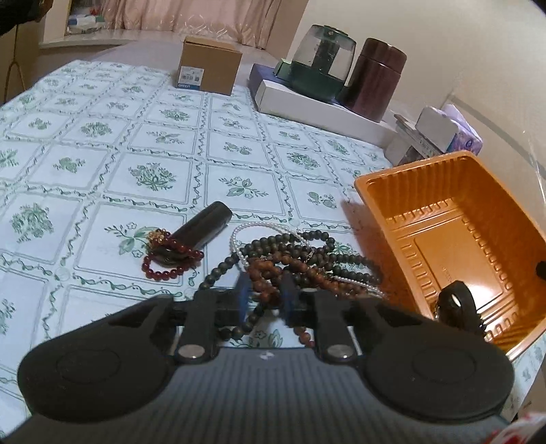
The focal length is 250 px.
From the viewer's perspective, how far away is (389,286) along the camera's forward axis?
0.752 ft

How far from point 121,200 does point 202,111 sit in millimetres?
251

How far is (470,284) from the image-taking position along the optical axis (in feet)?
0.718

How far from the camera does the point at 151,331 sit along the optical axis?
0.066 meters

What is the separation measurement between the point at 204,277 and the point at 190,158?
15.7 centimetres

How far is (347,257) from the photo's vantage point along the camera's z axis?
0.783 ft

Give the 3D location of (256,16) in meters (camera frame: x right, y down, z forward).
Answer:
(-0.076, -1.485, 1.471)

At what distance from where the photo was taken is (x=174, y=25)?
1.429 meters

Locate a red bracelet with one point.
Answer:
(170, 256)

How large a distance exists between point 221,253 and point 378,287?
0.499 ft

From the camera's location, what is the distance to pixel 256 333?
0.522 ft

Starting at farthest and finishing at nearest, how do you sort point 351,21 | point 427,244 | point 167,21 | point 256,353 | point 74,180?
point 167,21 → point 351,21 → point 427,244 → point 74,180 → point 256,353

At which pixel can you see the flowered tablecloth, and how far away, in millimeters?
[102,143], 247 millimeters

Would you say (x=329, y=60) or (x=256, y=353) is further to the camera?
(x=329, y=60)

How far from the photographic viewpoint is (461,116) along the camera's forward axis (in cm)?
34.6

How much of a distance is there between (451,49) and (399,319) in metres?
1.993

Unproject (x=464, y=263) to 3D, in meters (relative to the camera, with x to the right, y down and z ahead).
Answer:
(0.242, 0.057, 0.238)

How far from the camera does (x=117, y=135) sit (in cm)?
26.9
